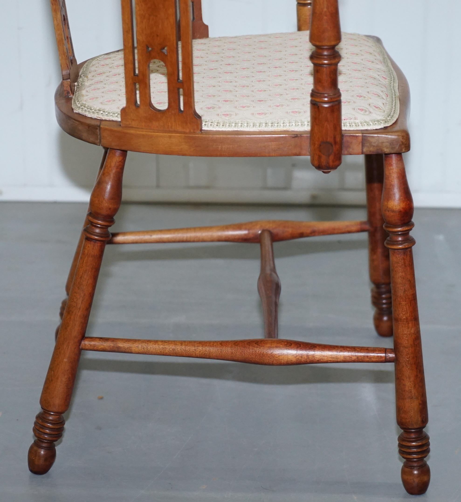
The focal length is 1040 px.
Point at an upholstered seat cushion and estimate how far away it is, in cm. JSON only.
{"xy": [255, 84], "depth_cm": 128.4}
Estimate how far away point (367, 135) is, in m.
1.19
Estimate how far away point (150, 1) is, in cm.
115.9
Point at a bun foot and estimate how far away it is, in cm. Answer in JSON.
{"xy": [414, 461], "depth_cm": 128.2}
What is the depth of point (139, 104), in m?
1.22
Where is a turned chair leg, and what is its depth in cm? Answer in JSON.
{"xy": [404, 330], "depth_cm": 125.6}
